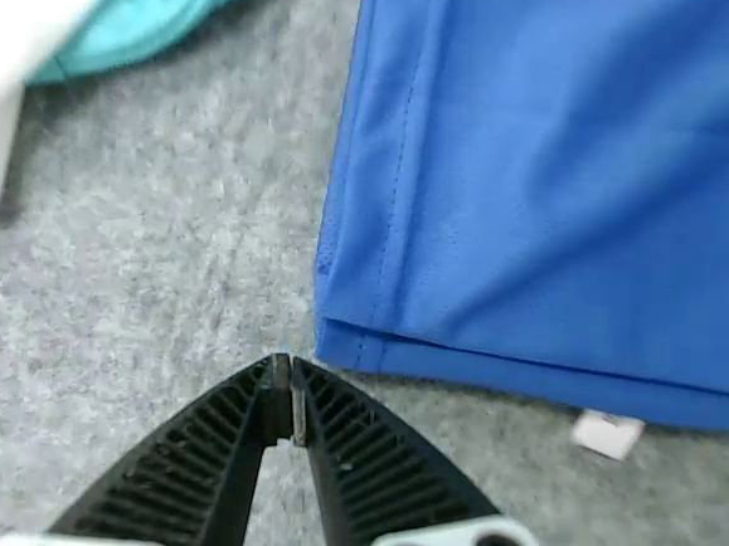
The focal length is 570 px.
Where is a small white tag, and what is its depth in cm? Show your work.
Location: (608, 434)
Opposite edges: (574, 422), (635, 442)
Apparent span = sqrt((635 - 574)**2 + (442 - 422)**2) = 64 px
Real span ~ 1.6 cm
Distance from the camera = focal length * real span / apparent span = 570 * 1.6 / 64 = 14.2 cm
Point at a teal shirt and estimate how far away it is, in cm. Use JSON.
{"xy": [140, 22], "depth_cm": 13.5}
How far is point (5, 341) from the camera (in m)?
0.159
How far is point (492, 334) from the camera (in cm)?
13.7
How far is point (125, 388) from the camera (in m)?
0.157
